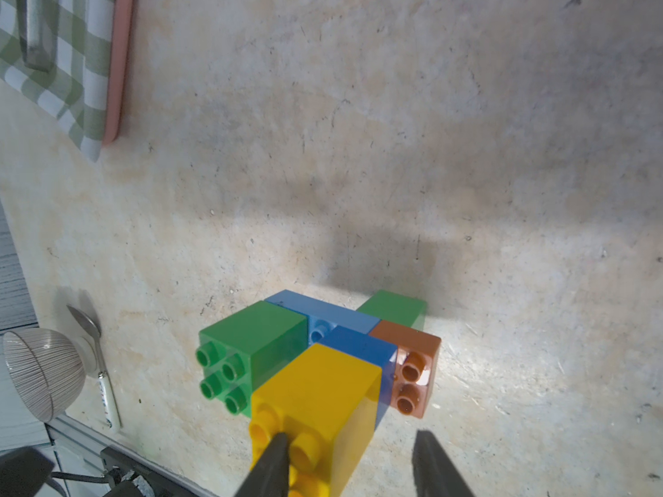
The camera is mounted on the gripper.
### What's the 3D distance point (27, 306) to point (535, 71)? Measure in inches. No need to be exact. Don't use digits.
thirty-one inches

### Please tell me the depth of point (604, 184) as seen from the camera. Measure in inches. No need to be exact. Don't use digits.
five inches

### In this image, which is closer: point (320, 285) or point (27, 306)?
point (320, 285)

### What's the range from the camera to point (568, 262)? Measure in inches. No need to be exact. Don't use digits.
five inches

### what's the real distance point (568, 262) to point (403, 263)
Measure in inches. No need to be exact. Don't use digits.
three inches

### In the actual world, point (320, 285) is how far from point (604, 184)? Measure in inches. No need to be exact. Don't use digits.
seven inches

